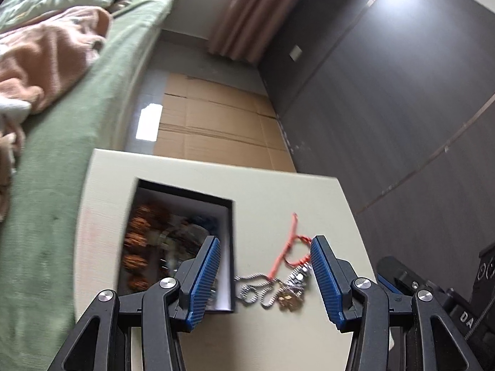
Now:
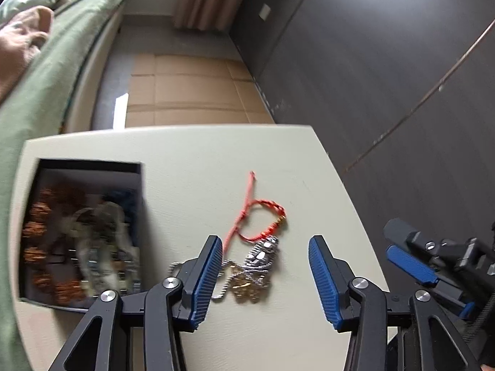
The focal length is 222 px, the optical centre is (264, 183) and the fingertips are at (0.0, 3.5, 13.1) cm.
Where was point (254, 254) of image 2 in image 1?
[294, 275]
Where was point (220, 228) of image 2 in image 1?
[271, 253]
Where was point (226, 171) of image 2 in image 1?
[276, 210]
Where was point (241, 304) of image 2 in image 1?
[284, 313]
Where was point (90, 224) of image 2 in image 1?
[179, 240]
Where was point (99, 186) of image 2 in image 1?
[182, 209]
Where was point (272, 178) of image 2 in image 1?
[306, 218]
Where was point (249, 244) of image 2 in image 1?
[291, 268]
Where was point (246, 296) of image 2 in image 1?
[288, 306]
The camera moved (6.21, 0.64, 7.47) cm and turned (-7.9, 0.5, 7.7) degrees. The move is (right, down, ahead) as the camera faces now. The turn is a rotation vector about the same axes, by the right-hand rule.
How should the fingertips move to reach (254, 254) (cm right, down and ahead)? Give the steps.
In image 1: (294, 275)
Lens distortion: too large to triangulate
Depth: about 21.5 cm
Right of the camera: about -0.9 cm
Down from the camera: about 7.2 cm
Offset = (right, down, depth) - fingertips = (-0.9, 7.2, 21.5) - (0.0, 3.5, 13.1) = (-0.9, 3.7, 8.4) cm
Is that point where the fingertips would close? no
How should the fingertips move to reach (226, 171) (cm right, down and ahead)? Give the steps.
In image 1: (276, 210)
Lens distortion: small
Without the rotation = (276, 210) rotated by (7.9, -0.5, -7.7) degrees = (275, 178)
Disparity in x = 275 - 226 = 49 px
Pixels from centre = 275 - 264 = 11 px
Depth = (focal length * move right - pixels from centre * move ahead) / disparity = (222 * 6.21 - 11 * 7.47) / 49 = (1378.62 - 82.17) / 49 = 1296.45 / 49 = 26.5 cm
Right of the camera = (x - centre x) * depth / focal length = (226 - 264) * 26.5 / 222 = -4.5 cm
Down from the camera = (y - centre y) * depth / focal length = (171 - 183) * 26.5 / 222 = -1.4 cm
Offset = (right, down, depth) - fingertips = (-4.5, -1.4, 26.5) - (0.0, 3.5, 13.1) = (-4.5, -4.9, 13.4) cm
Is that point where the fingertips would close? no
